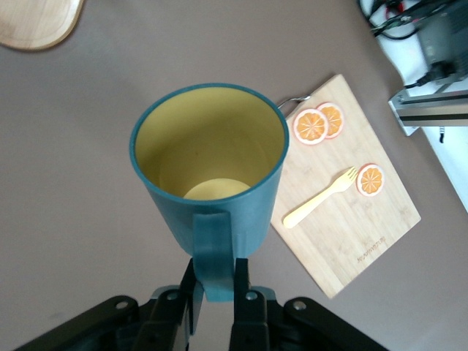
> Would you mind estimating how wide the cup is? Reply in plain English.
Probably around 7 centimetres.
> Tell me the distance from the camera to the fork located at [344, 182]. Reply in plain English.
48 centimetres.
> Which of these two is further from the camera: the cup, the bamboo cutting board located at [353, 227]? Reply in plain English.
It would be the bamboo cutting board.
